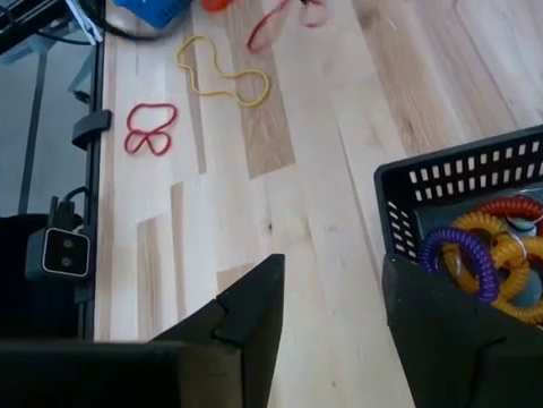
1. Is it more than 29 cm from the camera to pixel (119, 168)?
yep
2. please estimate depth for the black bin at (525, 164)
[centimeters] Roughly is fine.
21
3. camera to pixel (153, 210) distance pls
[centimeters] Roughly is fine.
38
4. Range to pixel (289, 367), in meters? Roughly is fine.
0.26
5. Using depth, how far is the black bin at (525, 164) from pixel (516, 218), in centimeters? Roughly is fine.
3
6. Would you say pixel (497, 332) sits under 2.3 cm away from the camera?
nope
